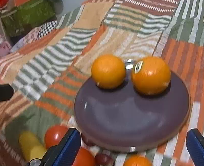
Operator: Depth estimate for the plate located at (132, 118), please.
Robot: 24 centimeters, roughly.
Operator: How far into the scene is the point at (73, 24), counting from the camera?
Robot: The depth is 52 centimeters.
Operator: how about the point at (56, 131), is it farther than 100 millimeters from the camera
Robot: Yes.
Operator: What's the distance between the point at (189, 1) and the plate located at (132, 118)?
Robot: I'd say 49 centimeters.
